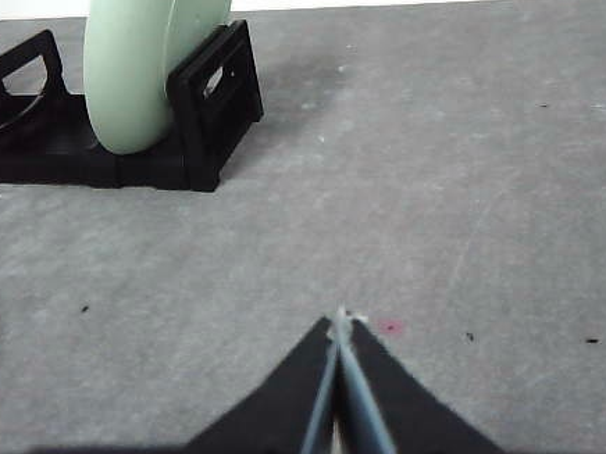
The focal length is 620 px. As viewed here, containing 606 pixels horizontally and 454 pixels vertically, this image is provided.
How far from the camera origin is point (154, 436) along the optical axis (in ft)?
0.861

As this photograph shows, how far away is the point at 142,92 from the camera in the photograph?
0.369m

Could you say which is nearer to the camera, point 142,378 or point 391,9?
point 142,378

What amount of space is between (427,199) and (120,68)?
0.191 meters

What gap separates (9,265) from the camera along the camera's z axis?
1.228 feet

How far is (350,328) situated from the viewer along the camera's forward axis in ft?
0.400

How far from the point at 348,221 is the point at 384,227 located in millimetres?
23

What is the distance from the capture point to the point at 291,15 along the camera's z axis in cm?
71.6

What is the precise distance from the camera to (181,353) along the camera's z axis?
0.299 m

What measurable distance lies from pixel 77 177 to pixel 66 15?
1.478 ft

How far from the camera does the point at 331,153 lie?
1.446 feet

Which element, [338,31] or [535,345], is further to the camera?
[338,31]

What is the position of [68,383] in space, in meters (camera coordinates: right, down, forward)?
(-0.105, 0.070, 0.293)

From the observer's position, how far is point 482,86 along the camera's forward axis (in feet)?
1.640

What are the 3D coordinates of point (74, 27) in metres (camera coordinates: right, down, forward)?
(-0.271, -0.239, 0.764)

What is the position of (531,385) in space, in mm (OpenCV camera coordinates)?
(95, 66, 256)

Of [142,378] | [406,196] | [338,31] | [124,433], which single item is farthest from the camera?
[338,31]

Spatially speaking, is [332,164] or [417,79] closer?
[332,164]

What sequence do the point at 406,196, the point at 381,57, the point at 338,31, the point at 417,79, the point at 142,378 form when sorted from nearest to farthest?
the point at 142,378 → the point at 406,196 → the point at 417,79 → the point at 381,57 → the point at 338,31

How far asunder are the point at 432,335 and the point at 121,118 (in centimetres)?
21.8

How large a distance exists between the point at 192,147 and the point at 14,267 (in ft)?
0.403

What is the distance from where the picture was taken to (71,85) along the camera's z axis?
61.1 centimetres

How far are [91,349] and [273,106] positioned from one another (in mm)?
273
